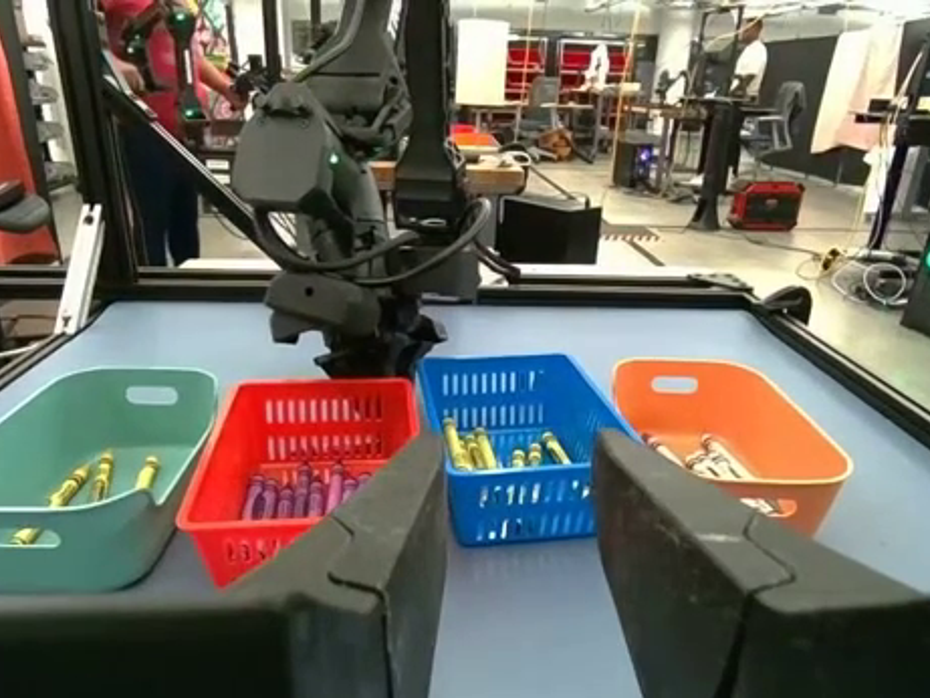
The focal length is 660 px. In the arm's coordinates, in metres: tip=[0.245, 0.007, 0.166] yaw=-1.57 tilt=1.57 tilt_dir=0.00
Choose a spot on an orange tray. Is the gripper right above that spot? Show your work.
Orange tray: pixel (682, 400)
Spot straight below the gripper: below the picture
Error right in the picture ≈ 0.155 m
Error up in the picture ≈ 0.337 m
Picture right, in the arm's axes = (cos(yaw), sin(yaw)) = (cos(-1.57), sin(-1.57)) = (0.001, -1.000)
Picture up, in the arm's axes = (-sin(yaw), cos(yaw)) = (1.000, 0.001)
Move = error right · picture right + error up · picture up = 0.155 · (0.001, -1.000) + 0.337 · (1.000, 0.001) = (0.337, -0.155) m
Target = tip + move = (0.245, 0.007) + (0.337, -0.155) = (0.582, -0.148) m
Length of the move = √(0.337² + (-0.155)²) = 0.371 m
Lined up (within 0.02 m)? 0.371 ≥ 0.02, so no
